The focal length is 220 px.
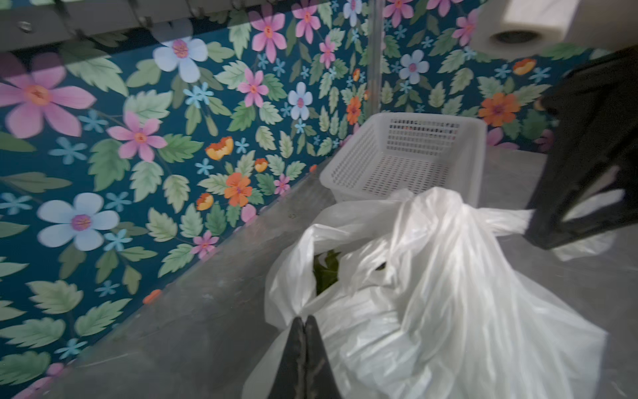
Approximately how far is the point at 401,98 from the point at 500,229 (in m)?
0.77

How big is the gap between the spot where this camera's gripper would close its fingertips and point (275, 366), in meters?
0.03

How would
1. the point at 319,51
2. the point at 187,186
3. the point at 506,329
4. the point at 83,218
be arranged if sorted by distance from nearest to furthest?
the point at 506,329
the point at 83,218
the point at 187,186
the point at 319,51

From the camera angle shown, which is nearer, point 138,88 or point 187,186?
point 138,88

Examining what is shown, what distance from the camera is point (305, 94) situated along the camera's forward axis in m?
0.59

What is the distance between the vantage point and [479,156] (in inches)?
17.39

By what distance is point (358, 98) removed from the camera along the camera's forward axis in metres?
0.78

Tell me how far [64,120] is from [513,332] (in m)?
0.49

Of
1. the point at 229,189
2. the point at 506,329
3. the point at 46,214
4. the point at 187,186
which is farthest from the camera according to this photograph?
the point at 229,189

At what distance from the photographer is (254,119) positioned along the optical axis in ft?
1.66

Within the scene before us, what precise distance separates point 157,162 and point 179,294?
0.798ft

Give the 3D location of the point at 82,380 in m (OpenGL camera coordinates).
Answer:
(-0.356, -0.266, -0.349)

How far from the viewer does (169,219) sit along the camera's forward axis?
0.44m

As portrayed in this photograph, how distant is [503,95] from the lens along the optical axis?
1.982 ft

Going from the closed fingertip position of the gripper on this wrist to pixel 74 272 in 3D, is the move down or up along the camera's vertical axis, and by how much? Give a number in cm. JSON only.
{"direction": "down", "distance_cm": 5.7}

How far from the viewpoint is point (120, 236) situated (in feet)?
1.27

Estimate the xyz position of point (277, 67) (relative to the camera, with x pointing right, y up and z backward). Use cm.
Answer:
(-7.0, 28.3, -50.7)

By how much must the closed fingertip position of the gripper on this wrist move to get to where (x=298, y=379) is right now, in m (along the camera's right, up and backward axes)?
(-0.003, 0.003, 0.032)

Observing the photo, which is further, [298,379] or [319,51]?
[319,51]

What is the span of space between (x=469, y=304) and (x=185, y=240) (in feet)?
1.63

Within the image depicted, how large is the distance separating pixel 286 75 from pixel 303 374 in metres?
0.57

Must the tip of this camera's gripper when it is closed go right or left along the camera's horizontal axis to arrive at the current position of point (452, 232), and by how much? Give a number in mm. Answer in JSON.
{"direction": "right", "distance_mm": 80}

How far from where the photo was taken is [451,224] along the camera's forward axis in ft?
0.41

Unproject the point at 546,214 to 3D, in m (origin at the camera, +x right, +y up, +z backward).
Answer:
(0.127, -0.007, -0.119)

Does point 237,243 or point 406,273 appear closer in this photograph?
point 406,273

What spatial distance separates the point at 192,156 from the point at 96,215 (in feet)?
0.56

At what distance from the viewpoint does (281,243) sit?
500 mm
